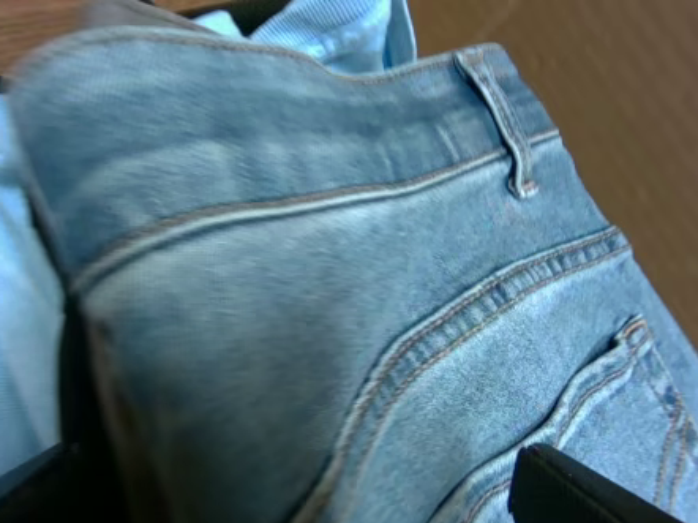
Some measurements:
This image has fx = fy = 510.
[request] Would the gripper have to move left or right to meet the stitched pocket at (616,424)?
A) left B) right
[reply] B)
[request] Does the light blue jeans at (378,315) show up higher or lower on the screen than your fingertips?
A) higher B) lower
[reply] A)
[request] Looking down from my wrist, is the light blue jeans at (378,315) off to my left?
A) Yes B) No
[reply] B)
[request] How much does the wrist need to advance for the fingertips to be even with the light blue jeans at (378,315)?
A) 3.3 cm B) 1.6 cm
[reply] A)
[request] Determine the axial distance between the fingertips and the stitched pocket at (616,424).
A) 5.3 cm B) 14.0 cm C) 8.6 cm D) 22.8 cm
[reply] A)
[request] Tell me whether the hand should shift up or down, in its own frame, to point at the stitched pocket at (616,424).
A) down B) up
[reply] A)
